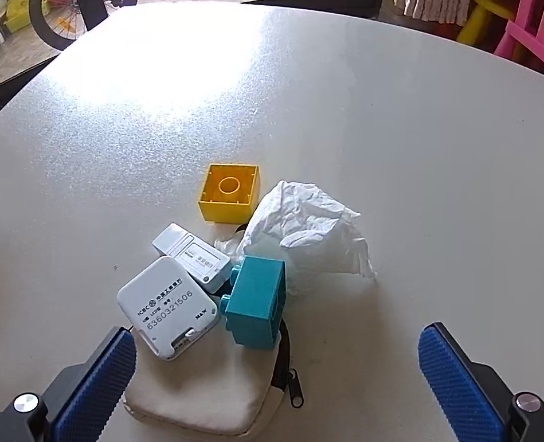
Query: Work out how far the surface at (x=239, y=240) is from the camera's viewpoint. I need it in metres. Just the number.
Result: 0.200
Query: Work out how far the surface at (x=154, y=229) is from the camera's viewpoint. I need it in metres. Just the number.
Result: 0.223
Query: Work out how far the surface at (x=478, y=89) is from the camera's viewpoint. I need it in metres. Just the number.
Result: 0.294
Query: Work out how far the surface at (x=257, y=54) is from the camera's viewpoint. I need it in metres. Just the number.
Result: 0.338
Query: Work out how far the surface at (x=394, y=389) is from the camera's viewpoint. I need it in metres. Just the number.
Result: 0.158
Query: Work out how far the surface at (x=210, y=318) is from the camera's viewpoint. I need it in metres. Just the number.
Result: 0.164
